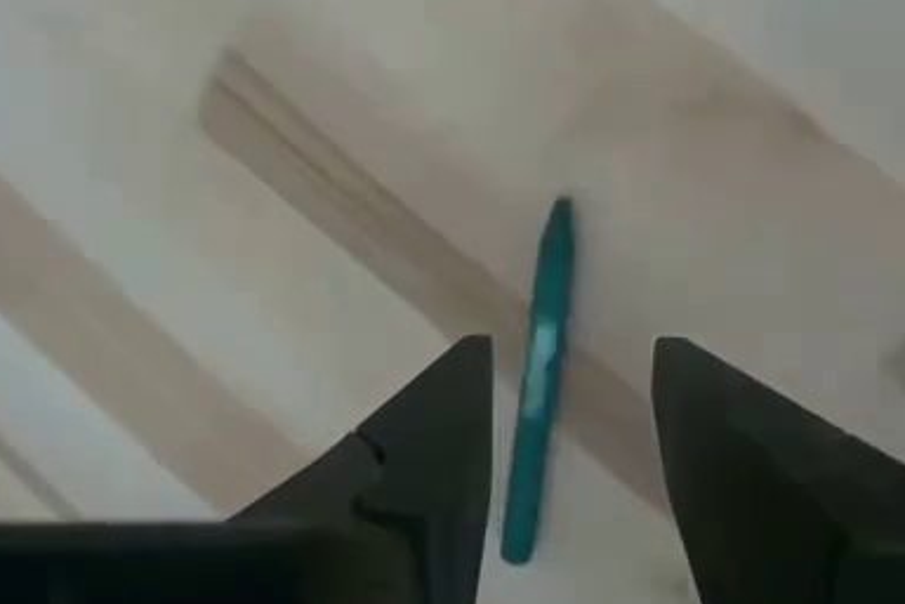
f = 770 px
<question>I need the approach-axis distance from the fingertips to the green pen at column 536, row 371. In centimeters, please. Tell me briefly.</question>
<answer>The green pen at column 536, row 371 is 5.6 centimeters ahead.</answer>
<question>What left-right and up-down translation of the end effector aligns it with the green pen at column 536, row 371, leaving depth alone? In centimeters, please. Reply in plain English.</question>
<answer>0.3 centimeters to the left and 3.3 centimeters down in the gripper's own frame.</answer>
